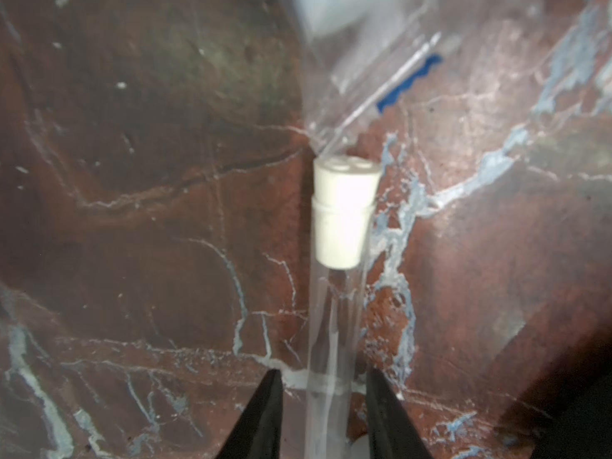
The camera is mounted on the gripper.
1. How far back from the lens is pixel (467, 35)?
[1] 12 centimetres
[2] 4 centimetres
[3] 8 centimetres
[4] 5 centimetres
4
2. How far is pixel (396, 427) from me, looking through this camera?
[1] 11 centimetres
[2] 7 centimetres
2
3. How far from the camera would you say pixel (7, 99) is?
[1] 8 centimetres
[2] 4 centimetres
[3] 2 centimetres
1
